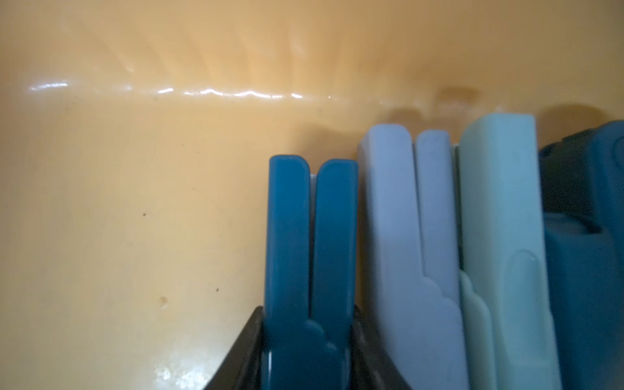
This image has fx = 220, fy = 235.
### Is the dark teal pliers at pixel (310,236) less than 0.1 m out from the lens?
yep

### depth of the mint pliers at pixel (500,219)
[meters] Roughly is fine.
0.08 m

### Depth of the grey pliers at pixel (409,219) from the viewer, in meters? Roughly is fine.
0.08 m

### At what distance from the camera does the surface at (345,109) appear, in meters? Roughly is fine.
0.12 m

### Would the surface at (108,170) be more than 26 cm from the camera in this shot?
nope

